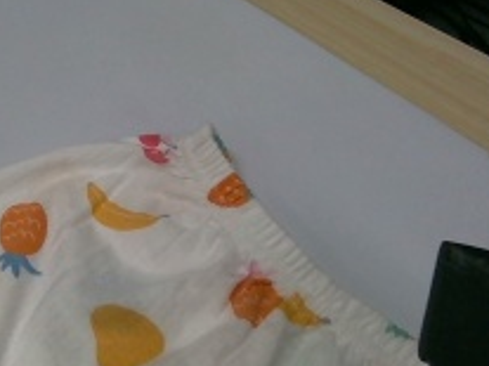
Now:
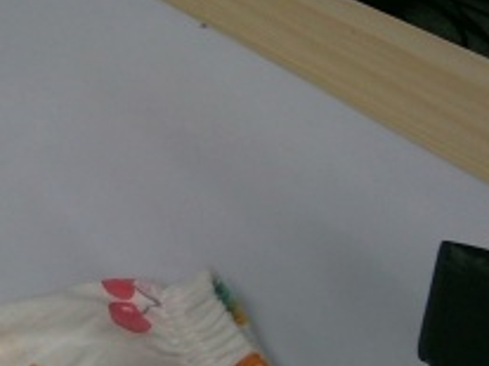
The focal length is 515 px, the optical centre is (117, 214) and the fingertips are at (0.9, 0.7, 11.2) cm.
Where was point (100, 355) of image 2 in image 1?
[135, 178]
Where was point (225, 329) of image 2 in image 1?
[217, 159]
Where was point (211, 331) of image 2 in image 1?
[208, 161]
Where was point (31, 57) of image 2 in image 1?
[87, 0]
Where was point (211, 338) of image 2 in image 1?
[208, 166]
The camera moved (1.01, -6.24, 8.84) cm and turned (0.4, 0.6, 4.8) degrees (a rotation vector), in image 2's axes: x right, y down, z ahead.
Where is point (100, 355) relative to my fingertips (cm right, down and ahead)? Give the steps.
In image 1: (135, 178)
Lens distortion: small
With the camera's turn undone = (135, 178) rotated by (-0.4, -0.6, -4.8) degrees = (127, 180)
Disparity in y = 180 − 355 = -175 px
Pixels from centre = 180 − 214 = -34 px
Depth = (focal length × move down − pixels from centre × move ahead) / disparity = (515 × (-6.24) − (-34) × 8.84) / (-175) = (-3213.6 − (-300.56)) / (-175) = -2913.04 / (-175) = 16.6 cm
Right of the camera = (x − centre x) × depth / focal length = (100 − 117) × 16.6 / 515 = -0.5 cm
Down from the camera = (y − centre y) × depth / focal length = (355 − 214) × 16.6 / 515 = 4.5 cm
From the fingertips = (right, down, depth) − fingertips = (-0.5, 4.5, 16.6) − (0.9, 0.7, 11.2) = (-1.4, 3.8, 5.4) cm
If I closed now, would that point be between the fingertips? no
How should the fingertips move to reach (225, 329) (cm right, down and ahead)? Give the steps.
In image 1: (217, 159)
Lens distortion: small
With the camera's turn undone = (217, 159) rotated by (-0.4, -0.6, -4.8) degrees = (207, 155)
Disparity in y = 155 − 329 = -174 px
Pixels from centre = 155 − 214 = -59 px
Depth = (focal length × move down − pixels from centre × move ahead) / disparity = (515 × (-6.24) − (-59) × 8.84) / (-174) = (-3213.6 − (-521.56)) / (-174) = -2692.04 / (-174) = 15.5 cm
Right of the camera = (x − centre x) × depth / focal length = (225 − 117) × 15.5 / 515 = 3.3 cm
Down from the camera = (y − centre y) × depth / focal length = (329 − 214) × 15.5 / 515 = 3.5 cm
From the fingertips = (right, down, depth) − fingertips = (3.3, 3.5, 15.5) − (0.9, 0.7, 11.2) = (2.4, 2.8, 4.3) cm
If I closed now, would that point be between the fingertips? no
